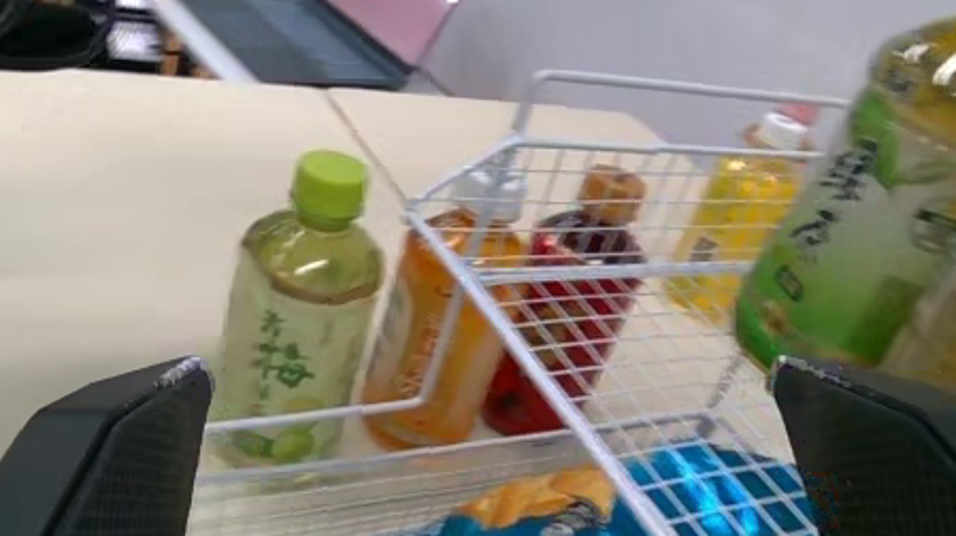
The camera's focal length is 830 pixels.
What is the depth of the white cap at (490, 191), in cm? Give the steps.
True size ≈ 1.9 cm
Opposite edges: (482, 217), (499, 166)
Size in the image = √((499 - 482)² + (217 - 166)²) = 54 px
Depth = focal length · true size / size in the image = 830 · 1.9 / 54 = 29.2 cm
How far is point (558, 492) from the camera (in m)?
0.304
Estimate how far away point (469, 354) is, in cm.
38.9
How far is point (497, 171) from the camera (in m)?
0.281
